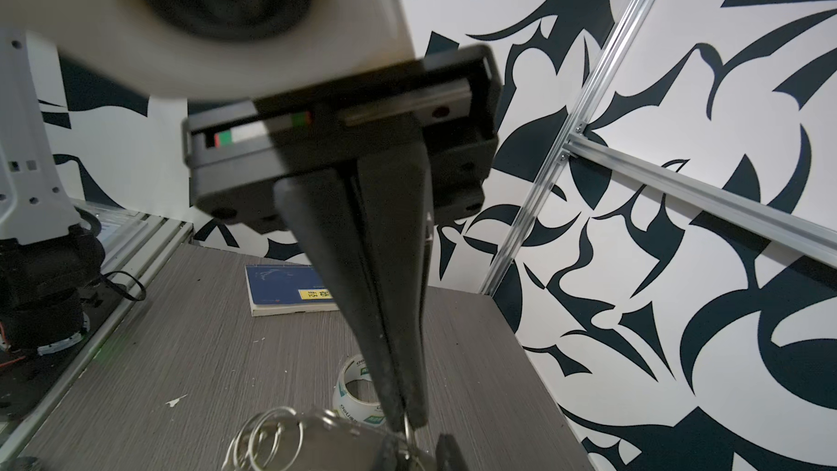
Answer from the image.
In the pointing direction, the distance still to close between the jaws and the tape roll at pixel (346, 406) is 0.226 metres.
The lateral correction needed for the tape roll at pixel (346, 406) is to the left.
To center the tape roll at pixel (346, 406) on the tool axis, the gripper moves 0.093 metres to the left and 0.239 metres down.
